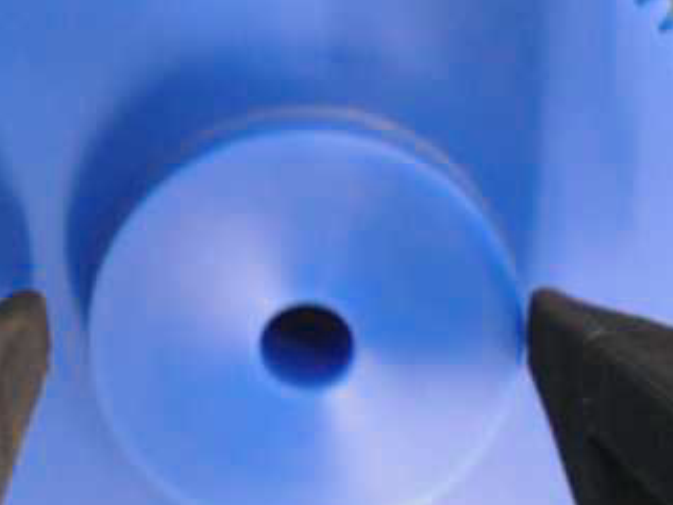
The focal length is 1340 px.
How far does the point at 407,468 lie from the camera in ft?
0.57

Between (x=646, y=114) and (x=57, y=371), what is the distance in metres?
0.08

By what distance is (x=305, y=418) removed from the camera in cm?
17.1

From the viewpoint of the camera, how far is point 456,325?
6.64 inches

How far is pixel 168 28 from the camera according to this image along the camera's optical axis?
0.535 feet

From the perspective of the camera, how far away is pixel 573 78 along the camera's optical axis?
169 mm

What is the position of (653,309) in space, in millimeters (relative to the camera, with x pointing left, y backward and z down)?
(-42, -178, 8)

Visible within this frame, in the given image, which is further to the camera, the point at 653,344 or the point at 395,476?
the point at 395,476

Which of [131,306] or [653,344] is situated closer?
[653,344]

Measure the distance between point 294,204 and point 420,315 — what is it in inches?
0.84

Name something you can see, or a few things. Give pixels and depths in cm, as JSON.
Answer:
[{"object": "small gear", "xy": [307, 55], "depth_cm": 16.5}]

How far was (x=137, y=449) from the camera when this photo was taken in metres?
0.17

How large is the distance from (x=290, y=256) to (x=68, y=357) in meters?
0.03

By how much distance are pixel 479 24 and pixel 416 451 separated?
0.06 meters

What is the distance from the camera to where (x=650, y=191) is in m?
0.17

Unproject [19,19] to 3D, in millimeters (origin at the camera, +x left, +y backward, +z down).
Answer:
(39, -163, -28)

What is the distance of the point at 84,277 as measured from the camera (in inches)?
6.69
